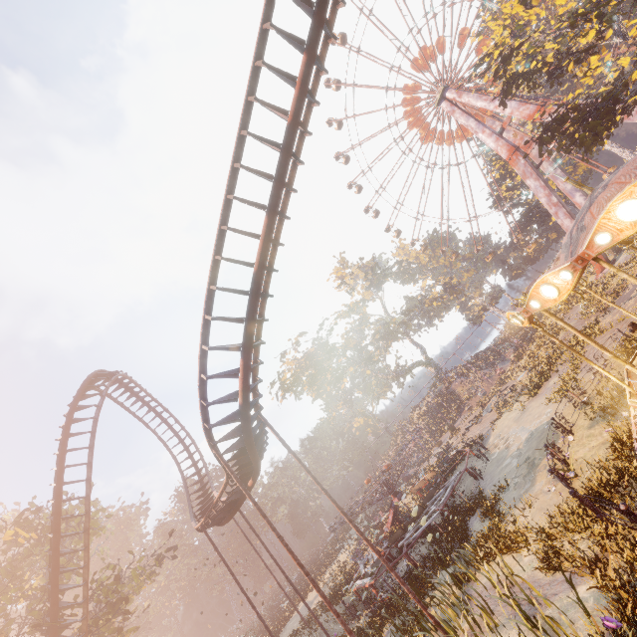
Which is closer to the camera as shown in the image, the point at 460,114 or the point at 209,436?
the point at 209,436

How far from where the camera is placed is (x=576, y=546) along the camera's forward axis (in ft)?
27.9

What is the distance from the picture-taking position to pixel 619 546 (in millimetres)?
7824

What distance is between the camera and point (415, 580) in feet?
50.7

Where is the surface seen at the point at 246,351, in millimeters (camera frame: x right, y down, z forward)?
(-2317, 1071, 10227)

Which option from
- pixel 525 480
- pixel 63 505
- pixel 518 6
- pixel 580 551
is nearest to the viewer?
pixel 580 551

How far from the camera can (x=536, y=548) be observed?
10.1 meters

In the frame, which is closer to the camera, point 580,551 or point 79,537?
point 580,551

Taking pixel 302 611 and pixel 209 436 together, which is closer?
pixel 209 436

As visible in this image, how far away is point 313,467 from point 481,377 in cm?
4903

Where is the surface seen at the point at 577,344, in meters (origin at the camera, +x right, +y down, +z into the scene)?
(17.21, 1.75, 21.14)

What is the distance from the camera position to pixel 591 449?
37.9 ft

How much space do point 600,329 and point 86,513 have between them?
33.2 m

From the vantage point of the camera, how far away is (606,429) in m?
11.2

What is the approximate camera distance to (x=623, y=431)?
34.7 ft

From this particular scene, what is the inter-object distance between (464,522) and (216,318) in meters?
15.5

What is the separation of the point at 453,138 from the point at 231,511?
5026cm

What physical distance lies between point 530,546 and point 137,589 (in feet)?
93.0

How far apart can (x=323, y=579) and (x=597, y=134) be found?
42688 mm

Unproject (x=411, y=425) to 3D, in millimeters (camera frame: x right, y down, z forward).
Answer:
(15431, 17742, 52812)

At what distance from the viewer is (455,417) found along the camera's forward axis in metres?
44.9

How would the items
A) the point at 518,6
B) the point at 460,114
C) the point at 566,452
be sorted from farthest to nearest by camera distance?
the point at 460,114 → the point at 518,6 → the point at 566,452

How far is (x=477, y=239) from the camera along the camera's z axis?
7856 centimetres
